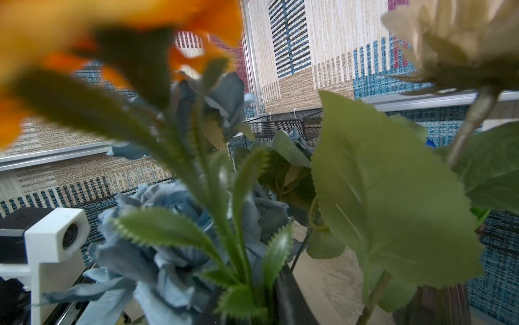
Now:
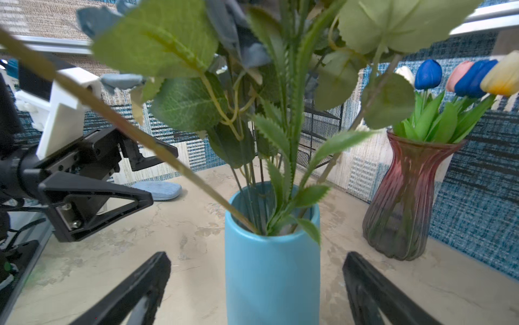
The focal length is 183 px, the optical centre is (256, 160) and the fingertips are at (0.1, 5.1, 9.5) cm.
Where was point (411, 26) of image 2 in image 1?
[396, 255]
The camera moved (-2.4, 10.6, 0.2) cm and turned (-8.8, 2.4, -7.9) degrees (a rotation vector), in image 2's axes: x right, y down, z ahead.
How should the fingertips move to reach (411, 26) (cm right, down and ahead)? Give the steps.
In image 1: (396, 255)
Lens distortion: small
Corrected for the turn = (396, 255) rotated by (8.8, -2.4, 7.9) degrees = (364, 235)
Shift in y = 235 - 26 = 209 px
Pixels from centre = 235 - 160 = 75 px
Depth = (focal length · move down - pixels from centre · move ahead) / shift = (183 · 10.6 - 75 · 0.2) / 209 = (1939.8 - 15) / 209 = 1924.8 / 209 = 9.2 cm
Right of the camera ≈ 7.8 cm
Down from the camera ≈ -6.3 cm
Offset = (right, down, depth) - fingertips = (7.8, -6.3, 9.2) - (0.1, 5.1, 9.5) = (7.7, -11.4, -0.3) cm
Between the fingers? no
